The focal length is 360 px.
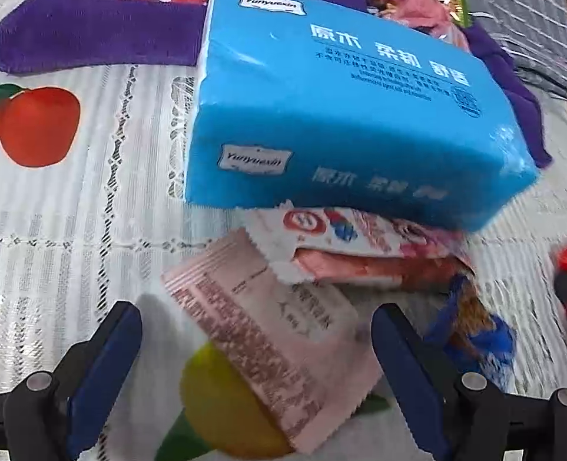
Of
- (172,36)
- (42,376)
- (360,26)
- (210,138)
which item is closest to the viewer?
(42,376)

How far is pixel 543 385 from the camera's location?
0.489 ft

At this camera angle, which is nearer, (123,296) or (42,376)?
(42,376)

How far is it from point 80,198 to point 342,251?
0.10m

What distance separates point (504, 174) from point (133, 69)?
190 mm

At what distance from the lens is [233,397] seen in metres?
0.11

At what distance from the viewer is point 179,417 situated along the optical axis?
10.5 cm

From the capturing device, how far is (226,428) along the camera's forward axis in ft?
0.35

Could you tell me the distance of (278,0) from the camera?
129 mm

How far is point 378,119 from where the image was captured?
0.11m

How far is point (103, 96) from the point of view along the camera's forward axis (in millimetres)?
156

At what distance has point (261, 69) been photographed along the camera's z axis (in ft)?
0.35

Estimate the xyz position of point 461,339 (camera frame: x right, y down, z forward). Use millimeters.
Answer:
(73, 45, 130)

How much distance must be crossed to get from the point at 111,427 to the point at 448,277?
141mm

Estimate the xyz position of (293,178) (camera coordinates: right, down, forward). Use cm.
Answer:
(0.4, -1.9, 13.0)

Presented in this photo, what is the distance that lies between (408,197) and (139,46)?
15.2 cm

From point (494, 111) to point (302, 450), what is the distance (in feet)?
0.53

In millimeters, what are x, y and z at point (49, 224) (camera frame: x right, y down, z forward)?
(-92, -1, 121)

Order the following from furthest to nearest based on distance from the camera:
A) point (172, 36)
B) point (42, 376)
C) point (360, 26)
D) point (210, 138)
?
point (172, 36) > point (360, 26) > point (210, 138) > point (42, 376)

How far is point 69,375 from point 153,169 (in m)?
0.10

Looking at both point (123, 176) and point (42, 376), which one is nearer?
point (42, 376)

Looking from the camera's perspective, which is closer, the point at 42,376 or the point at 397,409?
the point at 42,376

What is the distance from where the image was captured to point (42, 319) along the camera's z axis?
105 mm
